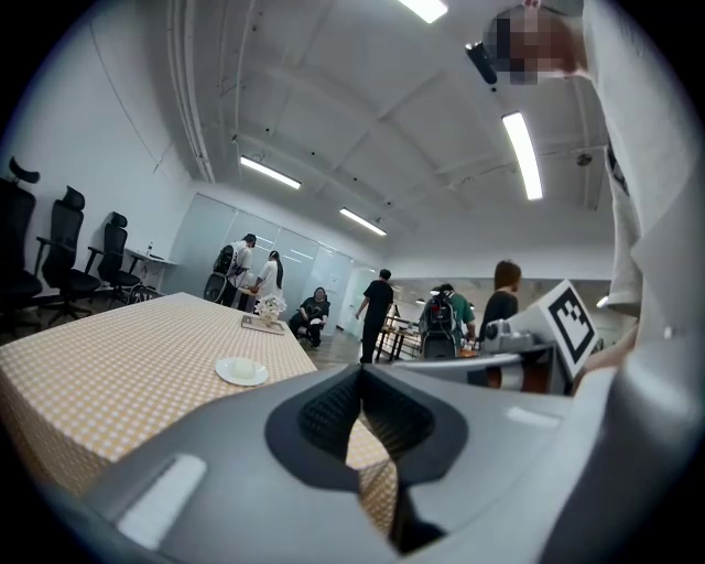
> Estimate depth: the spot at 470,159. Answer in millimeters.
Roughly 1995 millimeters from the viewpoint.
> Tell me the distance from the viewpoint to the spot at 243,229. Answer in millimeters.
3197 millimeters, roughly.
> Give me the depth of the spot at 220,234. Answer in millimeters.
Maybe 2924 millimeters.
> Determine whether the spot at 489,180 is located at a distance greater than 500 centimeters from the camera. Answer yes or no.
no
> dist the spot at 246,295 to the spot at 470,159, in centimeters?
The distance is about 465.0 centimeters.
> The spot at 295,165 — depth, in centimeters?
It's roughly 309.5 centimeters from the lens.
